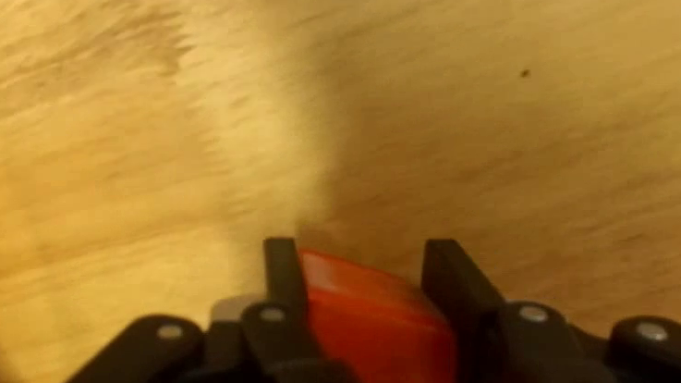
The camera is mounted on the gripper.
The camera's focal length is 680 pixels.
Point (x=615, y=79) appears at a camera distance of 17.8 cm.
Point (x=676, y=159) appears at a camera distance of 18.1 cm.
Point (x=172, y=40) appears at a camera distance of 18.6 cm.
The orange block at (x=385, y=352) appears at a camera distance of 14.4 cm.
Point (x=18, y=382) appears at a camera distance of 21.3 cm.
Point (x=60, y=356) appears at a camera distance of 20.9 cm.
